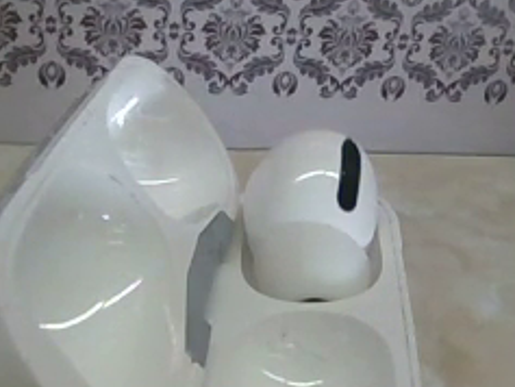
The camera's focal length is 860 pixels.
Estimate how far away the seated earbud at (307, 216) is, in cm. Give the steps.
Real size ~ 1.4 cm
Opposite edges: (244, 216), (377, 216)
Apparent size = 377 - 244 = 133 px
Depth = focal length * real size / apparent size = 860 * 1.4 / 133 = 9.1 cm
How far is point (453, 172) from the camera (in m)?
0.481
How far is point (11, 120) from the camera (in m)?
0.446
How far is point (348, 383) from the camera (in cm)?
7.3
